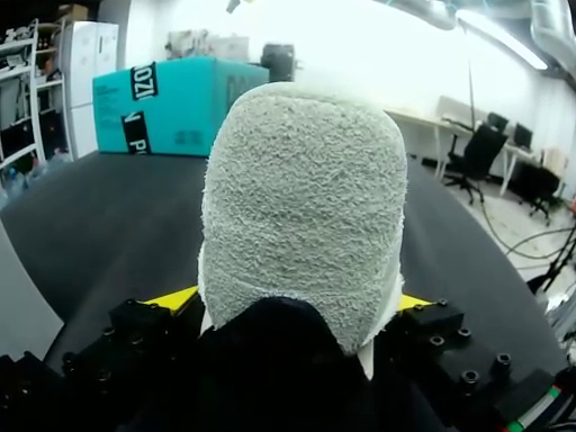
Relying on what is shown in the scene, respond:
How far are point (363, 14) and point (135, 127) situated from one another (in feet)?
10.666

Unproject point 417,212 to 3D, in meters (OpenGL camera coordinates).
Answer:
(0.156, 0.003, -0.256)

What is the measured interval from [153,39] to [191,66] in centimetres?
377.3

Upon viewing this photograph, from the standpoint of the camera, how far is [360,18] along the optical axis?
214.9 centimetres

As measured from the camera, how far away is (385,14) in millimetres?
2057

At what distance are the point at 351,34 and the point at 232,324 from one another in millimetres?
3307

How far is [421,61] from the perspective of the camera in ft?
7.590

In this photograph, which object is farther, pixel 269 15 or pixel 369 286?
pixel 269 15

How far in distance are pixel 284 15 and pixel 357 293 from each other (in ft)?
11.003

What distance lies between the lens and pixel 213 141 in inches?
13.37

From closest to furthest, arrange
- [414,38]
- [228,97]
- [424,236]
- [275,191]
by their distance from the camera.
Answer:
[275,191] → [424,236] → [228,97] → [414,38]

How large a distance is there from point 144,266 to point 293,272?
139 millimetres

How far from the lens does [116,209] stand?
8.12 inches

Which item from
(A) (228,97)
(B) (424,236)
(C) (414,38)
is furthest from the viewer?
(C) (414,38)

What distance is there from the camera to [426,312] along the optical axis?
0.070 m

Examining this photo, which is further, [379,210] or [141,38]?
[141,38]

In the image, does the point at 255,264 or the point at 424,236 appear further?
the point at 424,236

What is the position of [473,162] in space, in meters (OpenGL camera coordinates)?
(1.963, 0.531, -1.909)

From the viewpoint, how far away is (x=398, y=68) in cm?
241.7

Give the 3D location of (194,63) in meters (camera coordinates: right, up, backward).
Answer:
(-0.136, 0.217, -0.271)

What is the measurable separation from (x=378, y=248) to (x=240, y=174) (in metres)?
0.043

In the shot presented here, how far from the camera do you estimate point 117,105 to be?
1.014ft

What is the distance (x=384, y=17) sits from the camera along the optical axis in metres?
2.085
